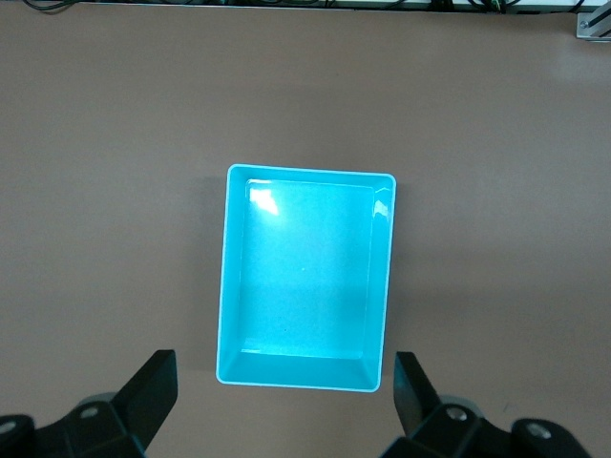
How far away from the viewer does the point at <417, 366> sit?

The point at <417, 366> sits about 13.6 cm away.

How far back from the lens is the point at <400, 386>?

14.0 cm or so.

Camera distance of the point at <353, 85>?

Roughly 62.7 cm.

